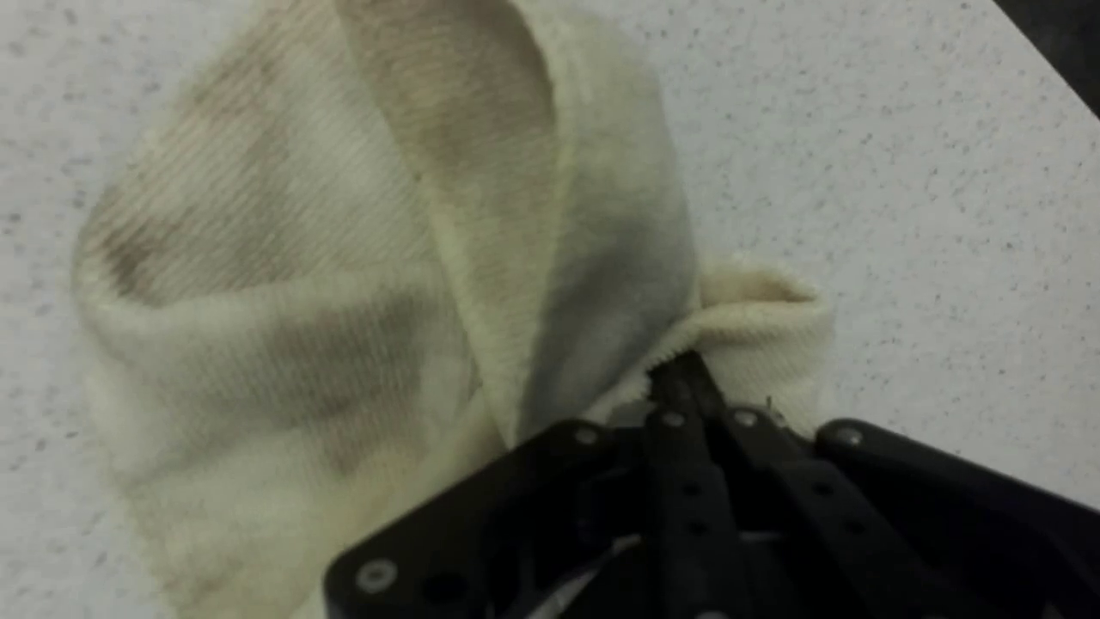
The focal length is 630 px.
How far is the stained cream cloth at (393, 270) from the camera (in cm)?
13.9
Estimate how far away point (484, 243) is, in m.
0.144
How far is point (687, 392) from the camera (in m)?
0.142
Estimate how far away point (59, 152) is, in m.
0.123
